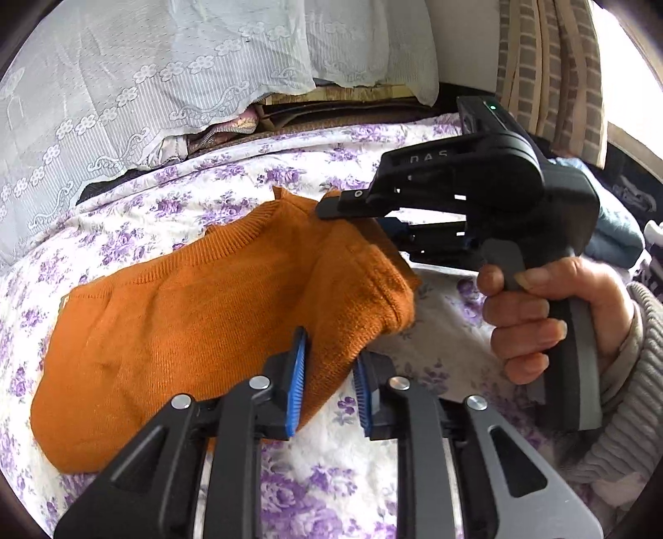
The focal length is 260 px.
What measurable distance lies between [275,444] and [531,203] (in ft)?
0.584

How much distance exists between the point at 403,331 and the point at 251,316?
9.8 centimetres

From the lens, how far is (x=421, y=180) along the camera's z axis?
0.118 m

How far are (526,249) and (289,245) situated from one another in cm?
16.0

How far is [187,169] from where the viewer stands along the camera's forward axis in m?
0.315

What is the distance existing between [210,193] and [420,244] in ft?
0.832

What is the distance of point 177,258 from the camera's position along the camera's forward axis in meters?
0.198

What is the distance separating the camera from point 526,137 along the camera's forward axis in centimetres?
9.7

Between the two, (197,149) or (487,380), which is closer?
(487,380)

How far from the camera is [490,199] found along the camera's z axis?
0.105 m

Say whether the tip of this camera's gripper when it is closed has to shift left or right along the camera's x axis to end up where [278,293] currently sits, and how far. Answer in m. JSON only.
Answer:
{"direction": "left", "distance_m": 0.033}

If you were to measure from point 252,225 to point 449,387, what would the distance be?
192 millimetres

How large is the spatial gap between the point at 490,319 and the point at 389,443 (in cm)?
8.1

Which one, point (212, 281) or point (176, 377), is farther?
point (212, 281)

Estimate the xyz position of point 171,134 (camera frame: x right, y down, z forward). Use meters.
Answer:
(-0.321, -0.280, 0.394)

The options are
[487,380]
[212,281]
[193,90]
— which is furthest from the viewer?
[193,90]

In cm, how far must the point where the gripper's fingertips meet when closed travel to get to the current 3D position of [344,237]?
5.9

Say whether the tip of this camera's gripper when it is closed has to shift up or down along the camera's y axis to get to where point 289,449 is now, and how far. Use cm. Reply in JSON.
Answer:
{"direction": "down", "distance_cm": 5.6}

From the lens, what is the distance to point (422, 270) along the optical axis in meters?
0.194

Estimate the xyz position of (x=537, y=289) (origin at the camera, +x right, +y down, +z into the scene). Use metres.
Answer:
(0.100, 0.009, 0.091)

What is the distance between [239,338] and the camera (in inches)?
5.74

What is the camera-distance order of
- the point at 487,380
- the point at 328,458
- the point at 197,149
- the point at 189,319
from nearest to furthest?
the point at 328,458 < the point at 487,380 < the point at 189,319 < the point at 197,149

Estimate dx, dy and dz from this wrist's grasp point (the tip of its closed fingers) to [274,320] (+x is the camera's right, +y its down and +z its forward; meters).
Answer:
(-0.033, -0.004, 0.024)

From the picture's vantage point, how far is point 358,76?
46.4 cm

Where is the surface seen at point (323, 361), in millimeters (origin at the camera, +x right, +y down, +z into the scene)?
(-2, 38, 105)

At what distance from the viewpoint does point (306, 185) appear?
11.55 inches

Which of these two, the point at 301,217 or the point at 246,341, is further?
the point at 301,217
